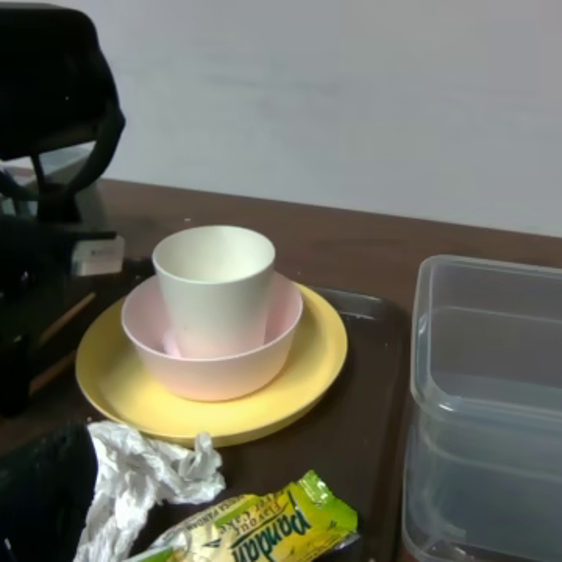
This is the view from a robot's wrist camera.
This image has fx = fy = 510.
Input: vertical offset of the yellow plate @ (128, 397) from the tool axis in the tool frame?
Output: Shift 13 centimetres down.
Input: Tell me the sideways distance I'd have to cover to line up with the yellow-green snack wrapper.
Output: Close to 2 centimetres left.
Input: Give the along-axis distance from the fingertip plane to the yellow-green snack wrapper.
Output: 9 centimetres forward.
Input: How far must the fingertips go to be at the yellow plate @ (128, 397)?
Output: Approximately 27 centimetres.
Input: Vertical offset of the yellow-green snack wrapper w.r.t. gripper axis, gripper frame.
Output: It's 13 centimetres down.
